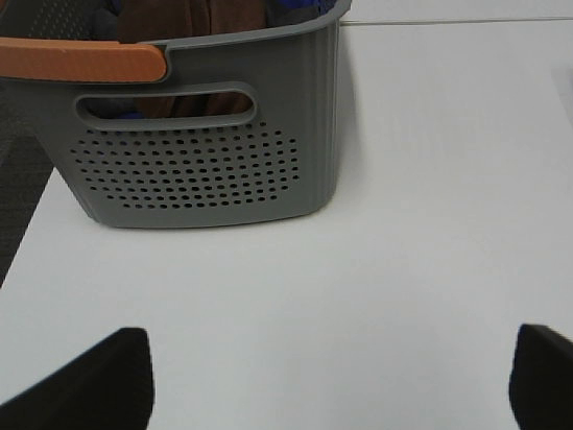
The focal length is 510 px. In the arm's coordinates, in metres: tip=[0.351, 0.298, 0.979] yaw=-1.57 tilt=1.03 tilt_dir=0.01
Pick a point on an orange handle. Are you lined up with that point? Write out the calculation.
Orange handle: pixel (26, 57)
Spot straight below the gripper: below the image
Gap right in the image ≈ -0.183 m
Gap up in the image ≈ 0.223 m
Image right, in the arm's axes = (cos(yaw), sin(yaw)) = (cos(-1.57), sin(-1.57)) = (0.001, -1.000)
Image up, in the arm's axes = (-sin(yaw), cos(yaw)) = (1.000, 0.001)
Move = gap right * image right + gap up * image up = -0.183 * (0.001, -1.000) + 0.223 * (1.000, 0.001) = (0.223, 0.183) m
Target = tip + move = (0.351, 0.298) + (0.223, 0.183) = (0.574, 0.481) m
Distance to move = sqrt(0.223^2 + 0.183^2) = 0.288 m
Lined up (within 0.02 m)? 0.288 >= 0.02, so no
